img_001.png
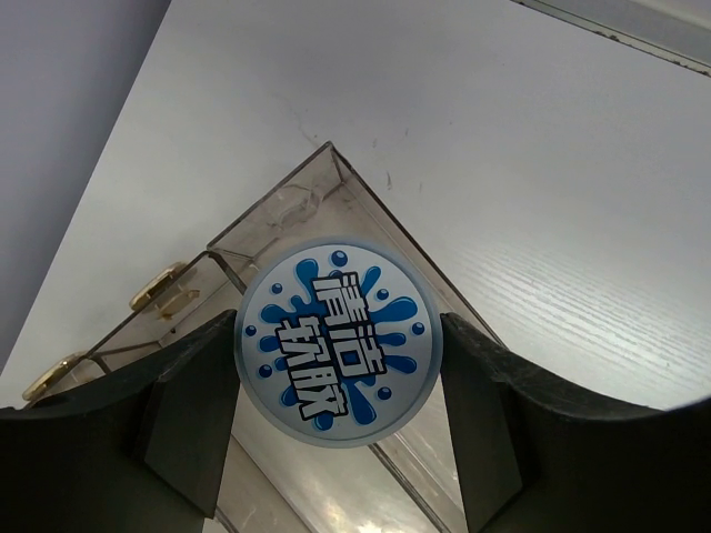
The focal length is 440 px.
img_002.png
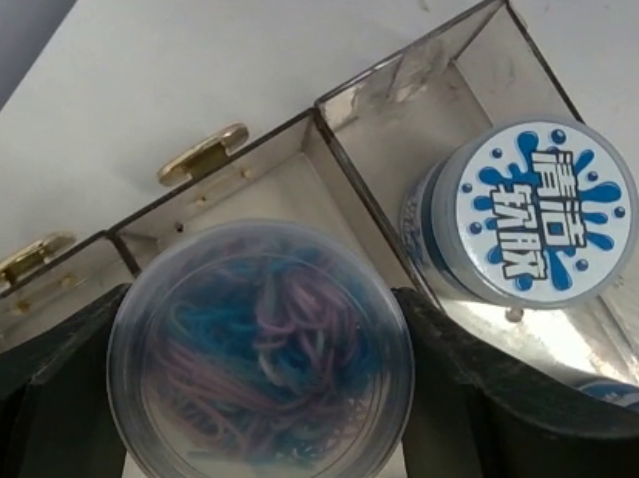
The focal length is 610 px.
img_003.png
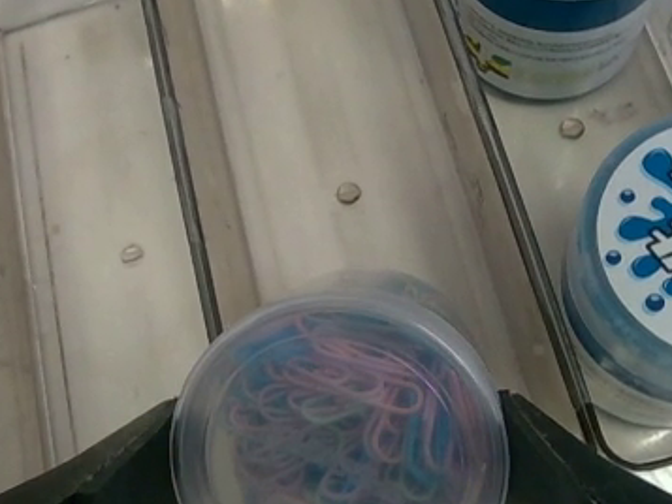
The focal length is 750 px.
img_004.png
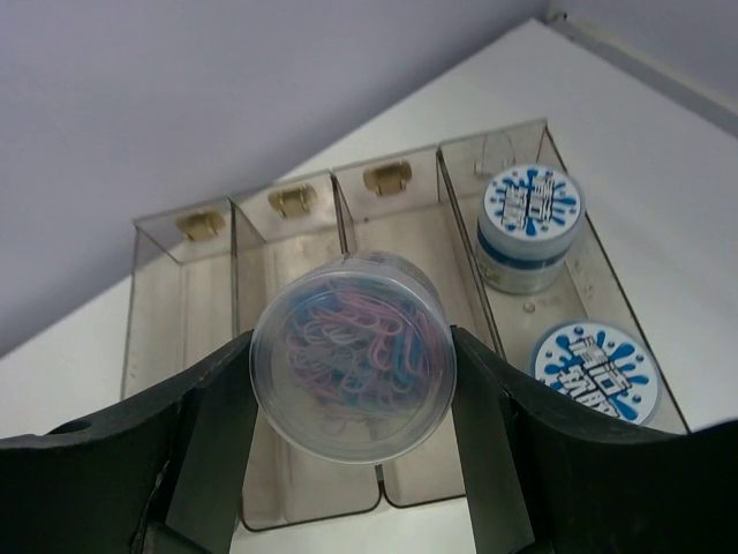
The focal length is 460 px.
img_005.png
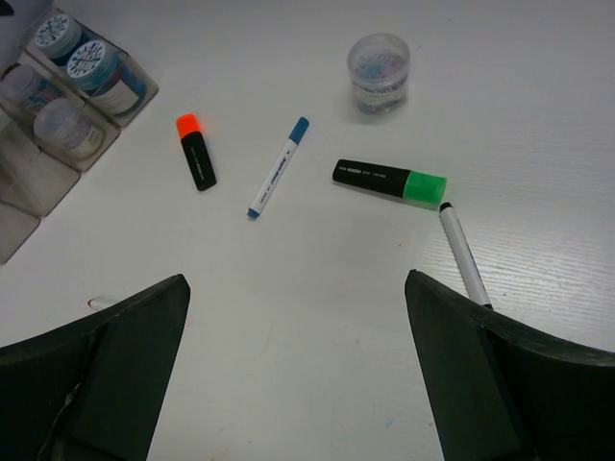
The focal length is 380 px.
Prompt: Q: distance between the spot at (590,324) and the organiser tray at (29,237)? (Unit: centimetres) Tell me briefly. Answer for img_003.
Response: Best guess: 19.4 centimetres.

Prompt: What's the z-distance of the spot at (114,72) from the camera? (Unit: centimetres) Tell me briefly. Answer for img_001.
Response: Roughly 28.8 centimetres.

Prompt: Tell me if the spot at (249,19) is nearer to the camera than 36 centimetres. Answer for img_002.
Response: Yes.

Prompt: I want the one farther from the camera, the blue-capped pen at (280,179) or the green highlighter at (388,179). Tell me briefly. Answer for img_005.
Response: The farther one is the blue-capped pen.

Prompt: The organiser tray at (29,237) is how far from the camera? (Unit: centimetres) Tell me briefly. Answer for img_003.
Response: The organiser tray at (29,237) sits about 26.6 centimetres away.

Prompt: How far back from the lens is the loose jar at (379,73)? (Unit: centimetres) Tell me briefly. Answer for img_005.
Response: Looks like 35.7 centimetres.

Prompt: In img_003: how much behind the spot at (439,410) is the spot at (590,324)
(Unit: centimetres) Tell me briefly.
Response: About 4.2 centimetres.

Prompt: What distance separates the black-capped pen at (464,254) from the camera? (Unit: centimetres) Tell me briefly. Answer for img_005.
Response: 31.1 centimetres or so.

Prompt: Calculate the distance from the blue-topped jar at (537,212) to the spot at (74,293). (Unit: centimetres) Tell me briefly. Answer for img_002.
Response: Estimated: 18.6 centimetres.

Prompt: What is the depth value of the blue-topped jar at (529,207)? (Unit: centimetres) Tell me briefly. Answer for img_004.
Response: 28.0 centimetres from the camera.

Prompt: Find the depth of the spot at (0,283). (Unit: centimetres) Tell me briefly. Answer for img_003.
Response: Maybe 24.3 centimetres.

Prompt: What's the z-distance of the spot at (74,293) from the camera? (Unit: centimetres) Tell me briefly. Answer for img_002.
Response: 25.3 centimetres, roughly.

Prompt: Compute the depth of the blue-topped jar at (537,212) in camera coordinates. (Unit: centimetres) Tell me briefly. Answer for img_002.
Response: About 19.6 centimetres from the camera.

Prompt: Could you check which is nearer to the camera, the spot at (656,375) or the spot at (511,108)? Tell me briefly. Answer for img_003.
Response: the spot at (656,375)

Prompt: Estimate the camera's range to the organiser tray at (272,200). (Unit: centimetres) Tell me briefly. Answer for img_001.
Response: About 21.3 centimetres from the camera.

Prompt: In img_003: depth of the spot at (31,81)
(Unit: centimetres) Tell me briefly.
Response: It's about 29.4 centimetres away.

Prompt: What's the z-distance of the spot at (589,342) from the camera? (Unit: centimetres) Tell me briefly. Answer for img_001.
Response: It's about 25.8 centimetres away.

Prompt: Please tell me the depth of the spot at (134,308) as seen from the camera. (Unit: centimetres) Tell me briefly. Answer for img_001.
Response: The depth is 23.4 centimetres.

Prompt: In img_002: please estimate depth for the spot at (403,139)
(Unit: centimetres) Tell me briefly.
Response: It's roughly 26.9 centimetres from the lens.

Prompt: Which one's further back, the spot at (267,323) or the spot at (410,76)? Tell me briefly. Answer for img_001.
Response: My answer is the spot at (410,76).

